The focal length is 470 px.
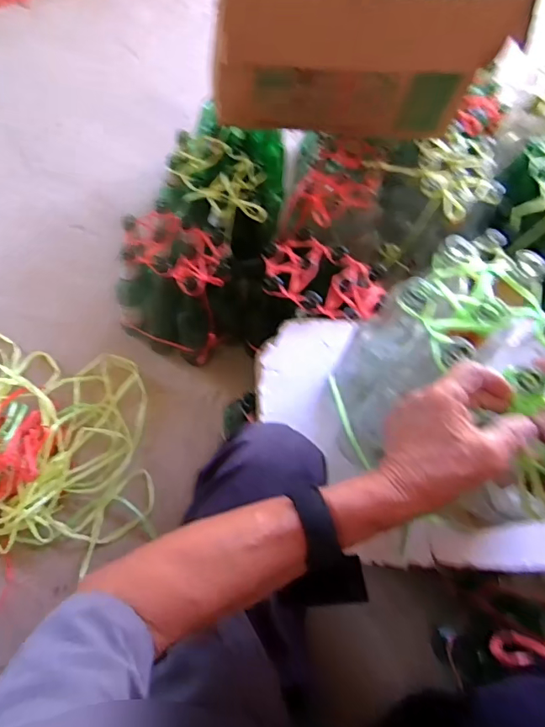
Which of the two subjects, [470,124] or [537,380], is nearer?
[537,380]

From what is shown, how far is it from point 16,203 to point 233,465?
1.00 m

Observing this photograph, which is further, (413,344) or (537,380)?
(413,344)

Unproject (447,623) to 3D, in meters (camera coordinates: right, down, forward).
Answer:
(0.250, 0.380, 0.822)

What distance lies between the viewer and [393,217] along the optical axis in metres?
0.97

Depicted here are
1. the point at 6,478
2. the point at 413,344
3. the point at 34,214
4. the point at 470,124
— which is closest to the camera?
the point at 413,344

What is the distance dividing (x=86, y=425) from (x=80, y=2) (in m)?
1.45

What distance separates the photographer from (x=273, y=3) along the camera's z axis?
2.137ft

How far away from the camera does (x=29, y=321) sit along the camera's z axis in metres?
0.97

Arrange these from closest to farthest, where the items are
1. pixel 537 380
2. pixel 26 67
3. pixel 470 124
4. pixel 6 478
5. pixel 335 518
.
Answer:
pixel 335 518, pixel 537 380, pixel 6 478, pixel 470 124, pixel 26 67

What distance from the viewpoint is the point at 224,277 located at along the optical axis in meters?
0.78

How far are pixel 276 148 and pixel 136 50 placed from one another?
718mm

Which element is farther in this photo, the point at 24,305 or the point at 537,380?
the point at 24,305

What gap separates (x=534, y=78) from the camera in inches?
41.21

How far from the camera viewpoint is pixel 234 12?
65.9 cm

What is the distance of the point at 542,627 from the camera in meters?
0.70

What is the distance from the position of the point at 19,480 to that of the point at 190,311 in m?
0.41

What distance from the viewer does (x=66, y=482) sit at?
819 millimetres

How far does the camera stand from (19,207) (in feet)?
3.56

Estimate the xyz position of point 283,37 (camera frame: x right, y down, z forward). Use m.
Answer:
(0.017, -0.519, 0.705)

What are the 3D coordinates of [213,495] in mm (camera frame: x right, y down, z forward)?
(-64, 127, 489)

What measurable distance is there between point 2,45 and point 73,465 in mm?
1374

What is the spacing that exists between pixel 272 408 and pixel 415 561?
24.1 centimetres
